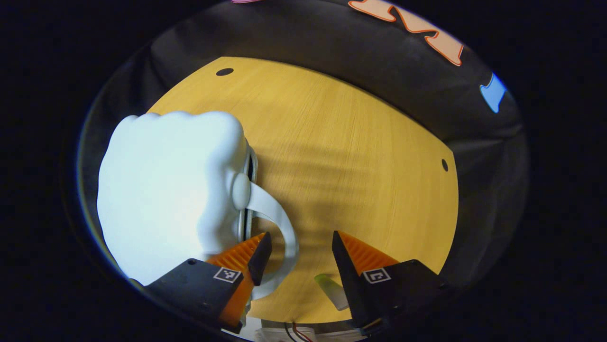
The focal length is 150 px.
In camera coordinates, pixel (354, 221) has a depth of 9.1 in.
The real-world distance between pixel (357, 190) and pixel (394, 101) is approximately 13.0 in.
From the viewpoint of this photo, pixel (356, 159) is 10.5 in away.
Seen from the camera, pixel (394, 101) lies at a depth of 13.1 in.
